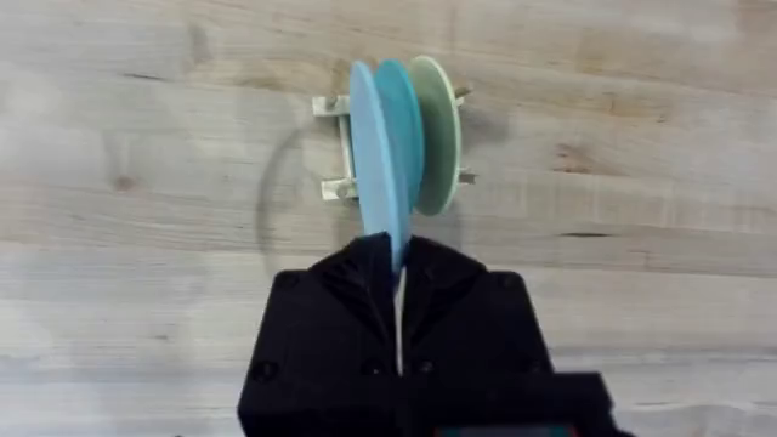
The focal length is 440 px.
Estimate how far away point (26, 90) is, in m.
0.33
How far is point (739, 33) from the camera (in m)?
0.43
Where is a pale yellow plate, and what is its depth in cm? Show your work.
Position in the image: (437, 128)
Edge pixels: (434, 59), (442, 210)
Apparent span = sqrt((442 - 434)**2 + (210 - 59)**2) = 151 px
Physical span ~ 9.9 cm
Distance from the camera = focal length * physical span / apparent span = 440 * 9.9 / 151 = 28.8 cm
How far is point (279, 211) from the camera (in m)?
0.37
